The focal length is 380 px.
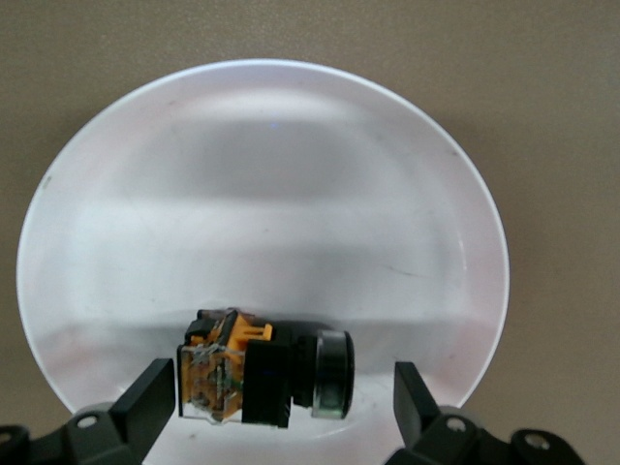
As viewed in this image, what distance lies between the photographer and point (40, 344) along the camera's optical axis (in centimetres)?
14.1

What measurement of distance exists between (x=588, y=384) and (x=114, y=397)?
227 millimetres

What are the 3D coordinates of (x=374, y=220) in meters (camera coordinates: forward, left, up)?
(0.152, -0.025, 0.005)

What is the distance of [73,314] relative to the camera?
15.0 cm

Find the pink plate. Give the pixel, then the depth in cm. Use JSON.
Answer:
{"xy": [263, 174], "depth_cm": 14.4}

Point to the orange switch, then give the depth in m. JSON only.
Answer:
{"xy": [257, 379], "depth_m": 0.138}

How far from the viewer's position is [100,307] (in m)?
0.15

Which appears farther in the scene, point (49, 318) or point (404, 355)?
point (404, 355)

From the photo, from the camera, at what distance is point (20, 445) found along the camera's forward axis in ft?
0.32

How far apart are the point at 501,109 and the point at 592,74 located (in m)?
0.04

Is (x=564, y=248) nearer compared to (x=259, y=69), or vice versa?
(x=259, y=69)

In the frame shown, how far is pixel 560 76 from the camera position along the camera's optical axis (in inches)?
5.57

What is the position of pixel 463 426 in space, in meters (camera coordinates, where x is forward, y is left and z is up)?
(0.102, -0.042, -0.053)

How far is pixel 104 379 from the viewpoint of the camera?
160 millimetres

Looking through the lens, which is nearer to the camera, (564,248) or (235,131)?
(235,131)

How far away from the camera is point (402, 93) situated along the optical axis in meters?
0.14

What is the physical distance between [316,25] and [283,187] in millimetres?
59

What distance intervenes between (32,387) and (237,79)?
167 mm

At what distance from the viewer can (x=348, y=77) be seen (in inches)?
4.65
